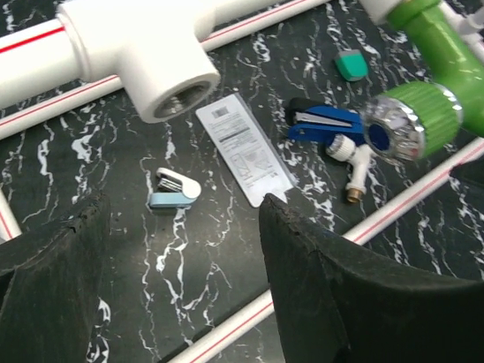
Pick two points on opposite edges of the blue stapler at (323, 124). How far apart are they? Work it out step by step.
True size: about 5.9 cm
Endpoints: (321, 142), (327, 106)
Size in the image = sqrt((327 - 321)^2 + (142 - 106)^2) = 36 px
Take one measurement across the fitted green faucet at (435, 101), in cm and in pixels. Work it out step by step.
True size: about 7.2 cm
Endpoints: (378, 153), (479, 62)
Size in the image = sqrt((479 - 378)^2 + (153 - 62)^2) = 136 px
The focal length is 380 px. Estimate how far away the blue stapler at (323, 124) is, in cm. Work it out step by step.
Distance from the camera = focal length * true size / size in the image = 380 * 5.9 / 36 = 62.3 cm
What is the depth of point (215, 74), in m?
0.155
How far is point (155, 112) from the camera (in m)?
0.157
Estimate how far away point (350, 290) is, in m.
0.067
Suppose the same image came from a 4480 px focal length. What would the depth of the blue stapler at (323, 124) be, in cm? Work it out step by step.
Distance from the camera = focal length * true size / size in the image = 4480 * 5.9 / 36 = 734.2 cm
